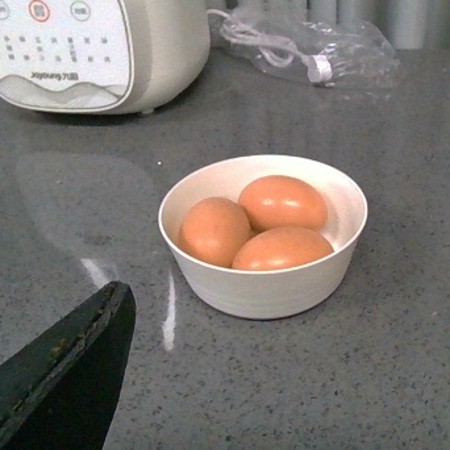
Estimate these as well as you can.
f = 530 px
Measured left/right from the fingertips, the white bowl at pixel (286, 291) sits 1.3 cm to the left.
The Euclidean distance from the gripper fingertips to the egg at pixel (216, 230) is 20.3 cm.
